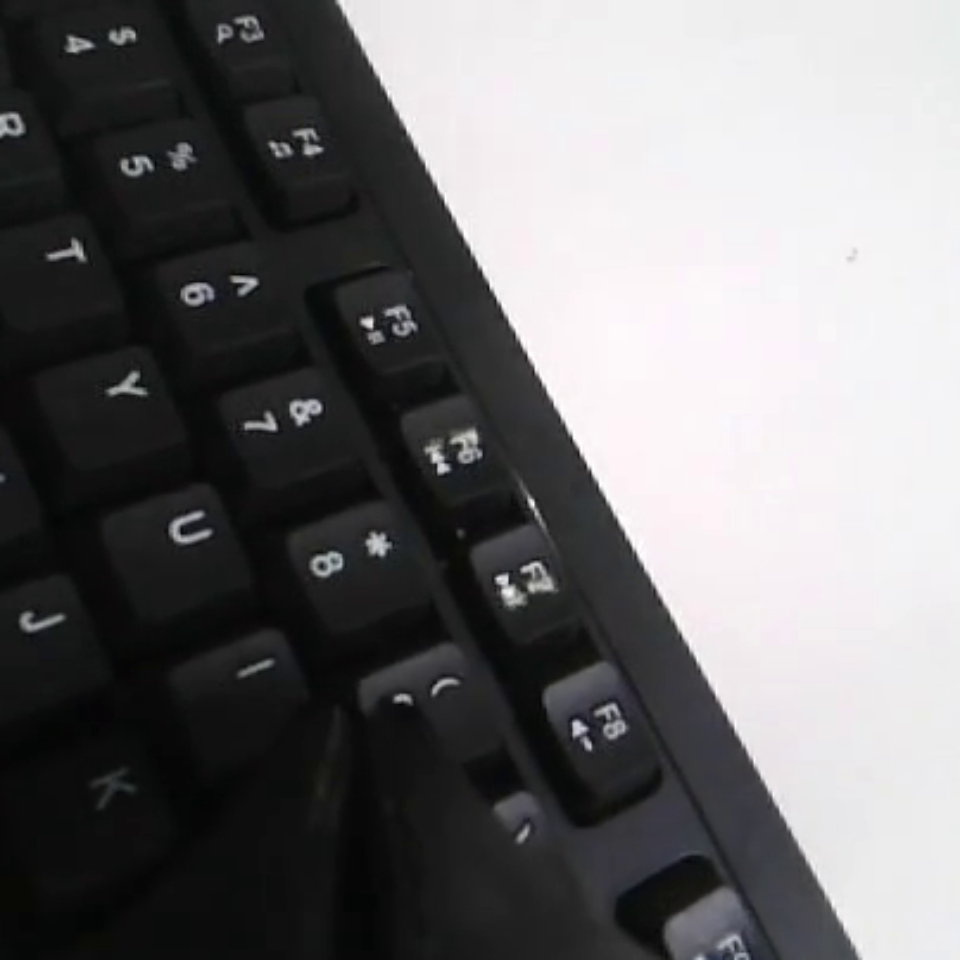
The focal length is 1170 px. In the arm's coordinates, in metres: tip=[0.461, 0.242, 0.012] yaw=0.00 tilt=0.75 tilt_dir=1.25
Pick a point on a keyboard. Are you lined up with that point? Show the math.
Keyboard: at (70, 414)
Going straight down, the gripper lands at: (335, 855)
Offset right in the picture ≈ -0.032 m
Offset up in the picture ≈ 0.048 m
Picture right, in the arm's axes = (cos(yaw), sin(yaw)) = (cos(0.00), sin(0.00)) = (1.000, 0.000)
Picture up, in the arm's axes = (-sin(yaw), cos(yaw)) = (0.000, 1.000)
Move = offset right × picture right + offset up × picture up = -0.032 × (1.000, 0.000) + 0.048 × (0.000, 1.000) = (-0.032, 0.048) m
Goal = tip + move = (0.461, 0.242) + (-0.032, 0.048) = (0.429, 0.290) m
Distance to move = √((-0.032)² + 0.048²) = 0.058 m
Lined up (within 0.02 m)? 0.058 ≥ 0.02, so no
